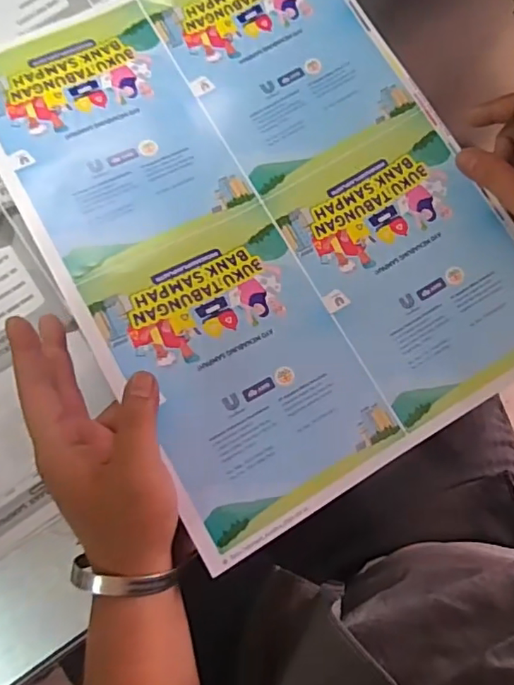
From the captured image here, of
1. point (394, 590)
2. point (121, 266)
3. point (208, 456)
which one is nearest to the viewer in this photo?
point (394, 590)

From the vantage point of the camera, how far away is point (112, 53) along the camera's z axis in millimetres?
461

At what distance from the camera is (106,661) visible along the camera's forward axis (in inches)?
13.46

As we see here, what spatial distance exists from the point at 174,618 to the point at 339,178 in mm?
339

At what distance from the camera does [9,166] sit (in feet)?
1.434

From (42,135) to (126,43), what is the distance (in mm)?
106

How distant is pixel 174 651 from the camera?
14.05 inches

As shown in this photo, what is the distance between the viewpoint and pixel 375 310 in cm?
40.7

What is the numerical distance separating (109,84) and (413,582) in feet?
1.442

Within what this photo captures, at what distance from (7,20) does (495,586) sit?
1.832 ft

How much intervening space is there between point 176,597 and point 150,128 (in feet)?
1.147

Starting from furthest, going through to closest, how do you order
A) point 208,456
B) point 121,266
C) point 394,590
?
1. point 121,266
2. point 208,456
3. point 394,590

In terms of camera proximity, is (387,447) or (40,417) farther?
(387,447)

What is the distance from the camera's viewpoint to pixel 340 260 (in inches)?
16.44

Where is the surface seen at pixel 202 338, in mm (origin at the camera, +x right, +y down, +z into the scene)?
(-35, -3, 401)

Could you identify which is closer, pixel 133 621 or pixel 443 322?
pixel 133 621

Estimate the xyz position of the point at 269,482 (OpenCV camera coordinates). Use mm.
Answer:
(12, 96, 376)

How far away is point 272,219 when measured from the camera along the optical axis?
42.9 cm

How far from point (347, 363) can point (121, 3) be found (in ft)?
1.179

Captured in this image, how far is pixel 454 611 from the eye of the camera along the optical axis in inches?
11.66

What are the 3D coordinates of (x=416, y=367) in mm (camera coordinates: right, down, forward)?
(123, 19, 394)

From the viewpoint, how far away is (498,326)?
0.386m
